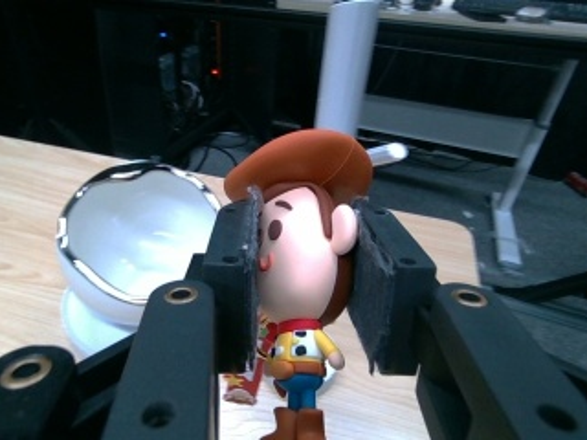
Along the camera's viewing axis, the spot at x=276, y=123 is 2137 mm out.
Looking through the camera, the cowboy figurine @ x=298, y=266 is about 92 mm away.
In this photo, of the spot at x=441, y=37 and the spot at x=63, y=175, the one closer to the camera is the spot at x=63, y=175.
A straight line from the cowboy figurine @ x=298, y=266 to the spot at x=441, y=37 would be 1003 mm long.
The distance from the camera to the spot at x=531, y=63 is 1493 mm.
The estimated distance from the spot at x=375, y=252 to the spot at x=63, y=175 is 558 mm.
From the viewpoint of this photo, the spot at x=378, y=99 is 1542 mm away.
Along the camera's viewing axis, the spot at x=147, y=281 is 349 mm out.
